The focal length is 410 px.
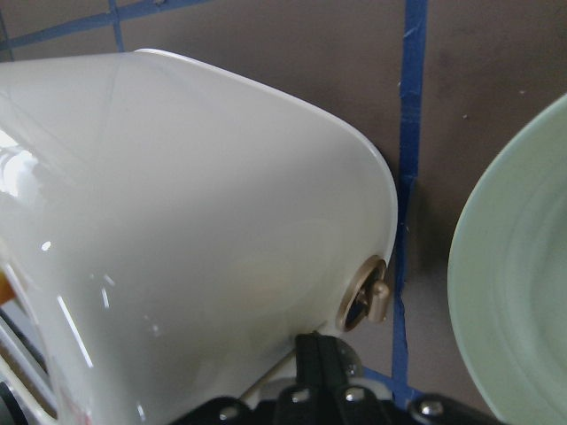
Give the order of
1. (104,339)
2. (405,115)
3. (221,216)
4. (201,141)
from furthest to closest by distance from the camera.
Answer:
(405,115)
(201,141)
(221,216)
(104,339)

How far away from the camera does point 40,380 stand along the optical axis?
174 mm

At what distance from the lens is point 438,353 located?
228 millimetres

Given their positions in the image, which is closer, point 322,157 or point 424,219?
point 322,157

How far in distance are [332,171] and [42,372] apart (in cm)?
15.2

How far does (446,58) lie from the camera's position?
177mm

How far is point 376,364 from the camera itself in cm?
26.0

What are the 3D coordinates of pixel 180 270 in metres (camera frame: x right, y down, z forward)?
(-0.033, 0.019, 0.125)

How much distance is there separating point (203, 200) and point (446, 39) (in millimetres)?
124

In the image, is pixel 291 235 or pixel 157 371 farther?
pixel 291 235

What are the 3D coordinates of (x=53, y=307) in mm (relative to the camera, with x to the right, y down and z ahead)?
(-65, 27, 113)

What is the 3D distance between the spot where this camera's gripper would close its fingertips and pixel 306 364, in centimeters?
2.9

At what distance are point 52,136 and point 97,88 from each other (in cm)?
5.1

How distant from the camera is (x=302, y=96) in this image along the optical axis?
231 millimetres

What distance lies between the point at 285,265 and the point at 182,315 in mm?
43

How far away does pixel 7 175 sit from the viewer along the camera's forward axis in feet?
0.414

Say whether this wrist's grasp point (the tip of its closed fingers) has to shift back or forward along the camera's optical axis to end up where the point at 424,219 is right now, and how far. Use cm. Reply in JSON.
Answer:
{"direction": "forward", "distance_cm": 4.8}

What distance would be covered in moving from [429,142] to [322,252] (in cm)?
7.8

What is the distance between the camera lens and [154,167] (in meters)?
0.140

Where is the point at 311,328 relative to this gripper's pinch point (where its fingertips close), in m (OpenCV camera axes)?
(-0.002, -0.012, 0.007)

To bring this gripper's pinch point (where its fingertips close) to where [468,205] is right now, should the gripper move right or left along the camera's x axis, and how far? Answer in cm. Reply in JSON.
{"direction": "right", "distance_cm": 6.1}

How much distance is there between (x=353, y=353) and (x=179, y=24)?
0.787ft

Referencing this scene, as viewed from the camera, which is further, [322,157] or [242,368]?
[322,157]

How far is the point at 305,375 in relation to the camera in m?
0.126

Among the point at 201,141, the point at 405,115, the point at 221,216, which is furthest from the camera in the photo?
the point at 405,115

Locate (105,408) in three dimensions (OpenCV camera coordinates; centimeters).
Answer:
(-5.2, 5.7, 11.7)

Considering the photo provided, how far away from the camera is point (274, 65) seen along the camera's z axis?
0.237 meters
